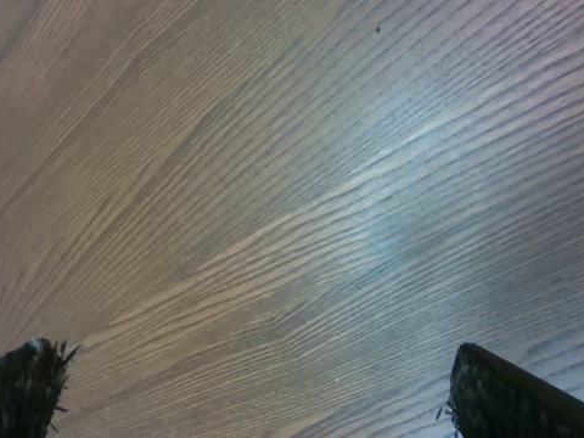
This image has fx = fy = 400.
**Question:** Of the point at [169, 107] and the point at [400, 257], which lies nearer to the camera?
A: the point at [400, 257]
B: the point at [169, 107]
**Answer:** A

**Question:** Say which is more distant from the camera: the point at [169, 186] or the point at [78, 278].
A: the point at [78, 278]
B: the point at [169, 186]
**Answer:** A

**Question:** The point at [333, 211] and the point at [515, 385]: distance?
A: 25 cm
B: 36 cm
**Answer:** A

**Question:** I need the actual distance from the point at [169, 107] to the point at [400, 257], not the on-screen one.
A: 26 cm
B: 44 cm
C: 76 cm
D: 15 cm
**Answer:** A

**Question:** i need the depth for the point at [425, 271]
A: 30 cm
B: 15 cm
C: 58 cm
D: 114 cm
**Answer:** A

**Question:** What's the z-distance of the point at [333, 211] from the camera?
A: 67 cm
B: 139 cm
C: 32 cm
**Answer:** C

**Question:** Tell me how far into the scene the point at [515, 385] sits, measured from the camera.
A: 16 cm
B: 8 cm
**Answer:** B

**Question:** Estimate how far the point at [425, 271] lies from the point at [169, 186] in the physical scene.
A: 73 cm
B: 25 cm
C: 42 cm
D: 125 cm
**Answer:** B

